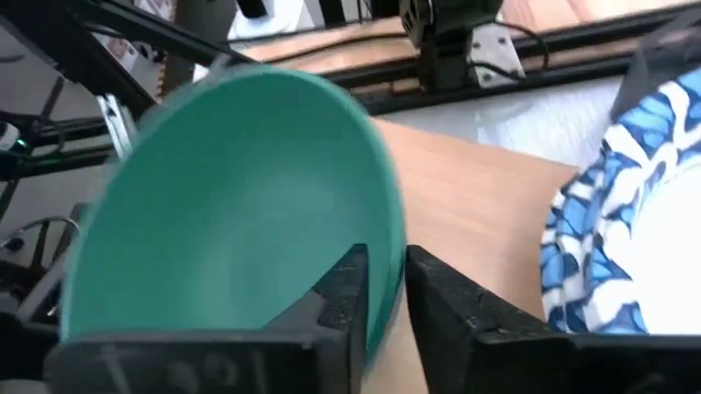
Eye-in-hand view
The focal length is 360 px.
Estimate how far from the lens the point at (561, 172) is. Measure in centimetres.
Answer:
19.4
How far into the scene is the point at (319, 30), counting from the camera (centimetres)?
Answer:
49.5
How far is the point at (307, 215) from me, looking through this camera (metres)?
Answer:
0.168
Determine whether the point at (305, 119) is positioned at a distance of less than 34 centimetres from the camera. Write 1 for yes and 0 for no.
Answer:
1
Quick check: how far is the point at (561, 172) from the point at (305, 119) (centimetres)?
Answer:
14.3
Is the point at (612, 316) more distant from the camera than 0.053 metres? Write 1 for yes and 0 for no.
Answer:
1
